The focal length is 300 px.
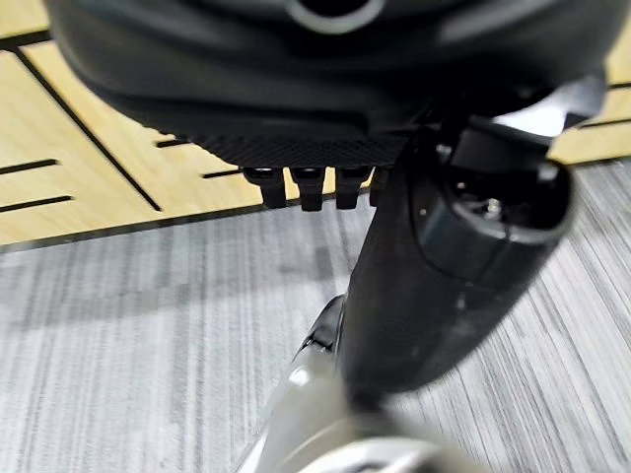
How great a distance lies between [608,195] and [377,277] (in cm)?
105.9

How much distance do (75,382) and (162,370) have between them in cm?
18.2

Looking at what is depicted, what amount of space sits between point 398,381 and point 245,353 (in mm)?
625

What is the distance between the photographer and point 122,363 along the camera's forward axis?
639mm

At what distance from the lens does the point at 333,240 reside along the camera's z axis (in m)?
0.754

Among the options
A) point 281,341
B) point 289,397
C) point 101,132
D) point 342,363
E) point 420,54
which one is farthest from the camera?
point 281,341

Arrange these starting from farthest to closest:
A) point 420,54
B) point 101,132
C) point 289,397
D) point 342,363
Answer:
point 101,132, point 289,397, point 342,363, point 420,54

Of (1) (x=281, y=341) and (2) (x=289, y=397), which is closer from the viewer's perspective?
(2) (x=289, y=397)

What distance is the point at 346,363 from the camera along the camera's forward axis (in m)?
0.094

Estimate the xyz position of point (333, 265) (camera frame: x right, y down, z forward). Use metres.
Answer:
(0.005, 0.038, 0.723)

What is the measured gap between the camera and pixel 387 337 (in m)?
0.074

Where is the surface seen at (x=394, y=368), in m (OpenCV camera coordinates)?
(0.016, 0.030, 0.077)

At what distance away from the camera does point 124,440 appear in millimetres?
572

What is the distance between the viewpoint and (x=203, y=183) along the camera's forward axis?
0.637m

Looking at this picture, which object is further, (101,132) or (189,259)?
(189,259)

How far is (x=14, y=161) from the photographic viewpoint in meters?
0.494

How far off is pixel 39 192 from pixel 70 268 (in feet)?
0.834

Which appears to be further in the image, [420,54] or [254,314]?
[254,314]

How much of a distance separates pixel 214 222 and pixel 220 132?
0.789m

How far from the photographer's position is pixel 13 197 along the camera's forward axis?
565 millimetres

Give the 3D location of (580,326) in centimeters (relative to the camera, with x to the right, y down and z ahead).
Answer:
(54.7, 16.8, 66.1)

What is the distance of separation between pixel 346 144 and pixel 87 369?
0.819 metres

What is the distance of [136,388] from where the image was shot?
615 mm
